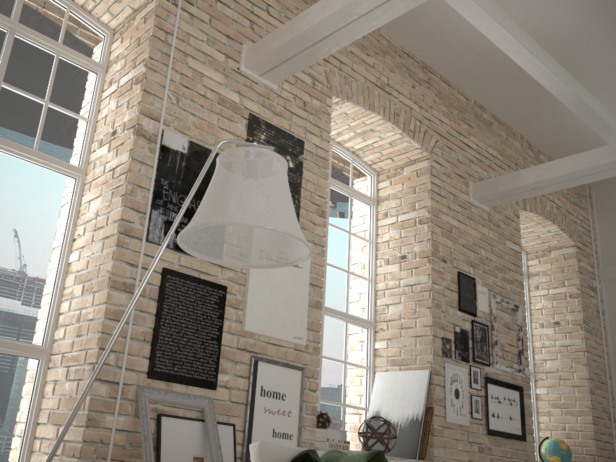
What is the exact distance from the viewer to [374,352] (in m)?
6.15

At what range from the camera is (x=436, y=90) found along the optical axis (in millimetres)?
6755

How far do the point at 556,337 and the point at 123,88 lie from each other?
6.43 metres

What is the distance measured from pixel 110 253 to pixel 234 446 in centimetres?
143

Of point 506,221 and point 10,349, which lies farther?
point 506,221

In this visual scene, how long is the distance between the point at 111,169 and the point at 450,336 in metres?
3.54

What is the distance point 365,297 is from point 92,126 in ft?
10.4

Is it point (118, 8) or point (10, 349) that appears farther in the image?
point (118, 8)

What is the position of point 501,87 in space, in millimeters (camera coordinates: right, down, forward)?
(2093, -1570, 7083)

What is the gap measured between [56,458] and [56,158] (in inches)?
77.7

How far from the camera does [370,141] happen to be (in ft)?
20.8

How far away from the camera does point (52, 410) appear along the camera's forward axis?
360cm

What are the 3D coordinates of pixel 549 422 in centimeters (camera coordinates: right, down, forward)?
(294, 235, 805)

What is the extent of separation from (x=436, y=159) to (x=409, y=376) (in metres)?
2.18

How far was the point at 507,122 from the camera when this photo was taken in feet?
25.5

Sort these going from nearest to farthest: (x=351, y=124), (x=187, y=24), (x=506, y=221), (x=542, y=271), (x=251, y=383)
(x=251, y=383), (x=187, y=24), (x=351, y=124), (x=506, y=221), (x=542, y=271)

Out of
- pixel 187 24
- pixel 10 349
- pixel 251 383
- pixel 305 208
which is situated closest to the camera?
pixel 10 349

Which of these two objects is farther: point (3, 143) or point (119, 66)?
point (119, 66)

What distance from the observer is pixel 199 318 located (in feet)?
12.9

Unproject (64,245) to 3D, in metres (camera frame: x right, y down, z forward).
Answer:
(-1.65, 0.10, 4.08)

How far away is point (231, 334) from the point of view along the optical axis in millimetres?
4115

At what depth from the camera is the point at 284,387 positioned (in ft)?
14.2

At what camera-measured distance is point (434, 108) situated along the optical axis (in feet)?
21.8
